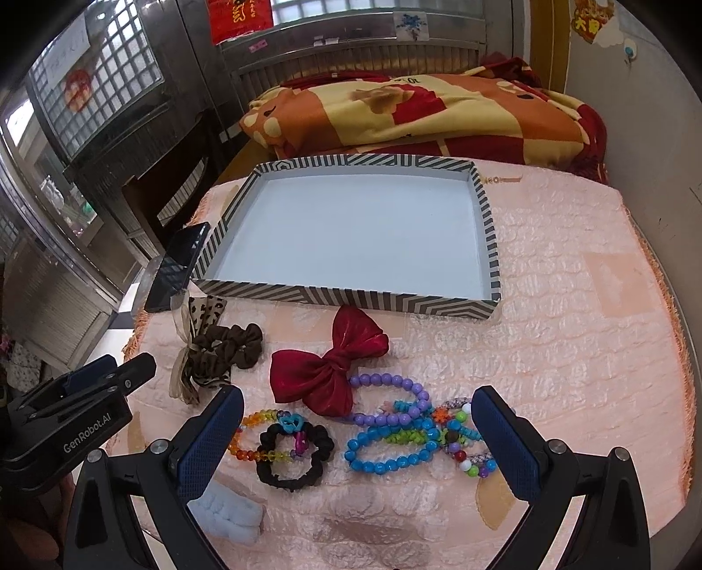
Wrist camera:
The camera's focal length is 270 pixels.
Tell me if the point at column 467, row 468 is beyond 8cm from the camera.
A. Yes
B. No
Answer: A
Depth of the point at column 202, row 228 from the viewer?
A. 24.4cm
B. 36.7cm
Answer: B
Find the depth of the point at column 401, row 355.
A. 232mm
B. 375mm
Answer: A
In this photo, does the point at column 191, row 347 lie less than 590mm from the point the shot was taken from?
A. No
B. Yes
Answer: B
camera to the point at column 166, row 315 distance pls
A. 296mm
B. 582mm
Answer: A
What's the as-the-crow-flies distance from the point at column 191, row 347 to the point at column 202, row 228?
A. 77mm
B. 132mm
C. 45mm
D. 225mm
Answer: D
